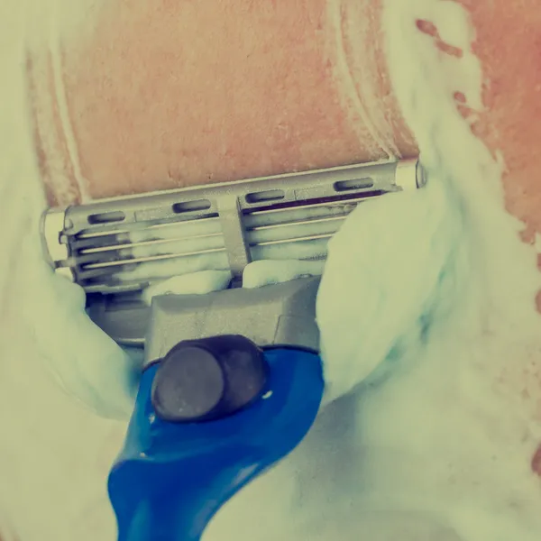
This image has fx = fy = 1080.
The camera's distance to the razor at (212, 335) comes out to 11.1 centimetres.
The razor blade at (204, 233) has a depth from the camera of 12.2 centimetres.
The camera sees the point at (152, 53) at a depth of 12.8 centimetres.
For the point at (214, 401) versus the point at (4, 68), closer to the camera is the point at (214, 401).
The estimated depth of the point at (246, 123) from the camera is 12.6 centimetres.
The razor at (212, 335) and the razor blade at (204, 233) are 1.6 centimetres apart.
